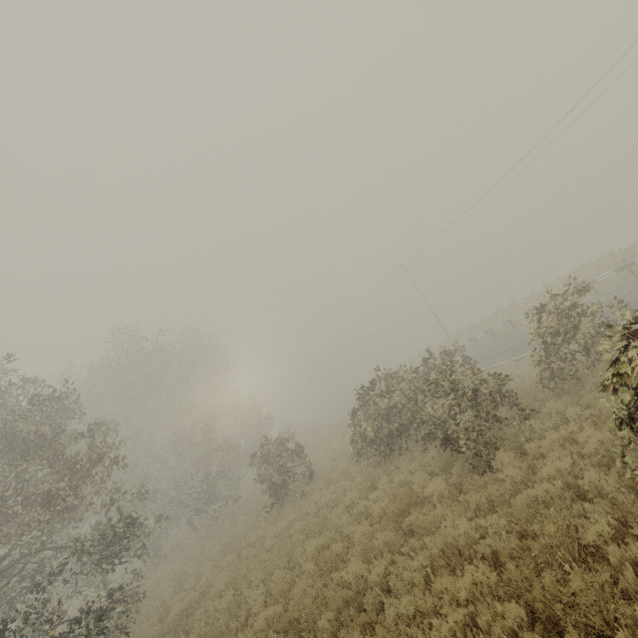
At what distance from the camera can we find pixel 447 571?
605 cm

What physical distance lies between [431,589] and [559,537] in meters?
2.35

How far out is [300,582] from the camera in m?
8.20

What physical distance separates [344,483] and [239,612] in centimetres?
615

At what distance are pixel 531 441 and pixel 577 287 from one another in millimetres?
5062

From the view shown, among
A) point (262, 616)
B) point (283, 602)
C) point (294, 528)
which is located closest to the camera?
point (262, 616)

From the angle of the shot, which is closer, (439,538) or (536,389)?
(439,538)

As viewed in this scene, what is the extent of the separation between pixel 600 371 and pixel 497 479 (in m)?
4.30

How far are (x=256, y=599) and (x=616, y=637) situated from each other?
9063 mm

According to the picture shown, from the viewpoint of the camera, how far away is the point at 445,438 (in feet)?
30.7

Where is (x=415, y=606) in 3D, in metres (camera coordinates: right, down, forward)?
(1.65, 4.92, 5.46)

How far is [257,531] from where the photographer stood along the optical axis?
1507 centimetres

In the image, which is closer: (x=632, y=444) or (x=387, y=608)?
(x=632, y=444)

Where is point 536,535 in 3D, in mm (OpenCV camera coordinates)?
(3929, 3911, 5754)

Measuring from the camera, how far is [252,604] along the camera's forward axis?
9.12 m

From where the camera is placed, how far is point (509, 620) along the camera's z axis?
14.4ft

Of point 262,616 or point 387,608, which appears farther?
point 262,616

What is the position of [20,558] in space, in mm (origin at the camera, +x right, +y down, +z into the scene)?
(-8774, 7046, 9375)

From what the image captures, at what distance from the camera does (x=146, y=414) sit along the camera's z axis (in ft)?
90.7

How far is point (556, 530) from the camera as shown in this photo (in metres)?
4.91

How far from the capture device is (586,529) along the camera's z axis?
4934 millimetres

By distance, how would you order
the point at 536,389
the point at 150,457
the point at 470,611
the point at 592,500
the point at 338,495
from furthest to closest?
the point at 150,457
the point at 338,495
the point at 536,389
the point at 592,500
the point at 470,611
